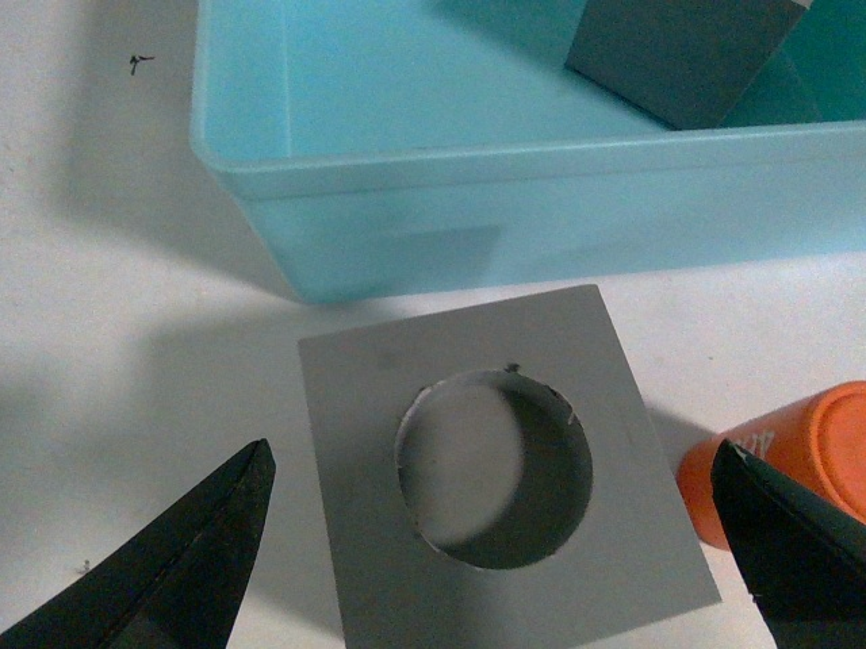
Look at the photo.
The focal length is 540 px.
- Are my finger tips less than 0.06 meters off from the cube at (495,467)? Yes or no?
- yes
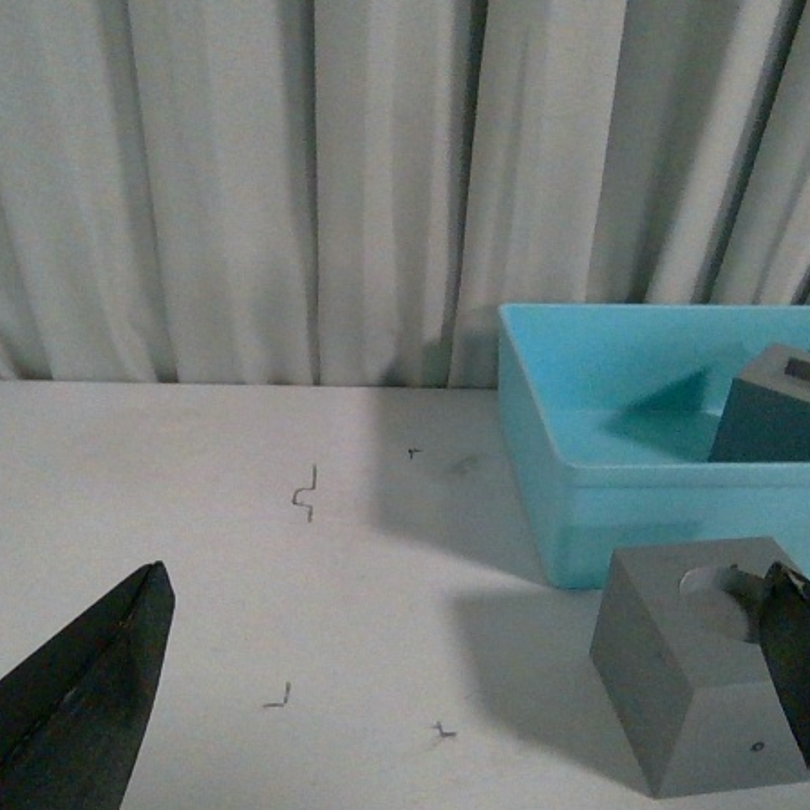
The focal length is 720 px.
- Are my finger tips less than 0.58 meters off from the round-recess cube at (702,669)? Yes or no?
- yes
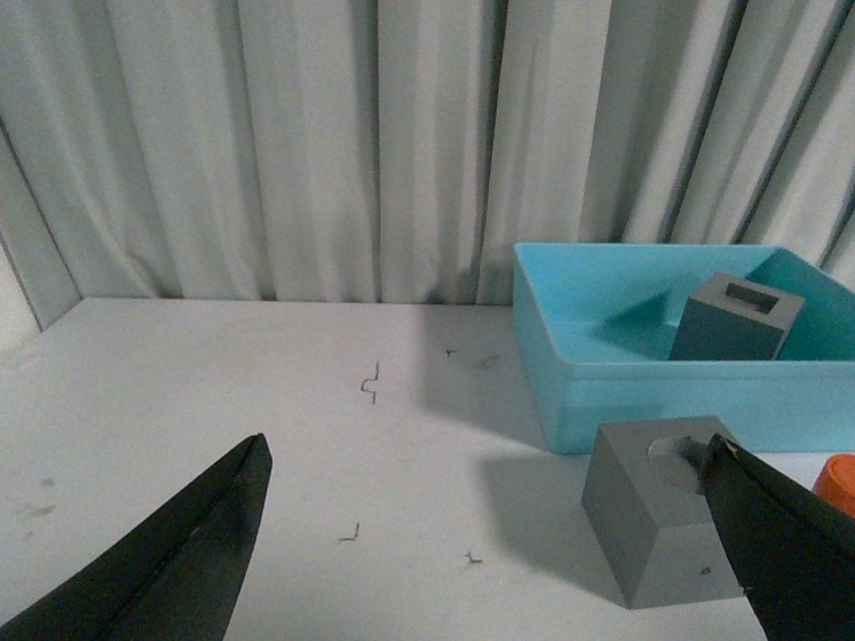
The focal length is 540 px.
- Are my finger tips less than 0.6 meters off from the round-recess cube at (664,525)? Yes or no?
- yes
